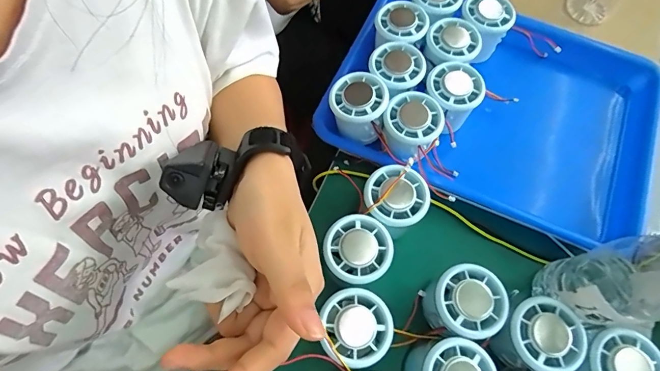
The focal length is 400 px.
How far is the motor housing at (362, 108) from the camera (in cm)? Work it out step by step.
Endpoints: (363, 71), (363, 144)
Real span ≈ 7.4 cm
Span in the image = 144 - 71 = 73 px
Depth = focal length · real span / span in the image = 400 · 7.4 / 73 = 40.5 cm
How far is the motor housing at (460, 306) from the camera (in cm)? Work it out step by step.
Endpoints: (422, 302), (509, 302)
Real span ≈ 7.5 cm
Span in the image = 509 - 422 = 87 px
Depth = focal length · real span / span in the image = 400 · 7.5 / 87 = 34.5 cm
